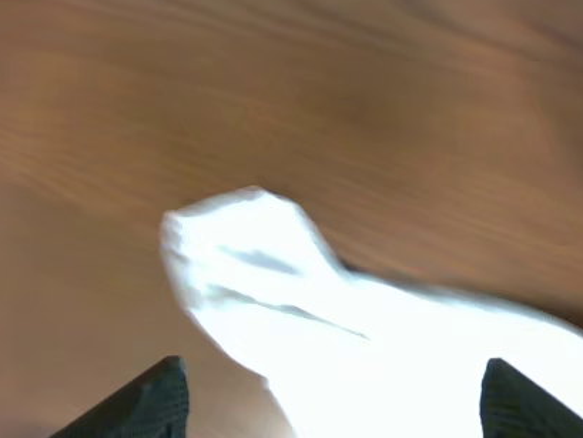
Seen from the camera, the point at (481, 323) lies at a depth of 0.295 meters.
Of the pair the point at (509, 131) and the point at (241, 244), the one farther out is the point at (241, 244).
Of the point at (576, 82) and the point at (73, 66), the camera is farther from the point at (73, 66).
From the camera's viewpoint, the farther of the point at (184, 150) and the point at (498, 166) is the point at (184, 150).
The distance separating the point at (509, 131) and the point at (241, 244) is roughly 0.217 meters.
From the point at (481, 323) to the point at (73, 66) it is 0.449 meters.
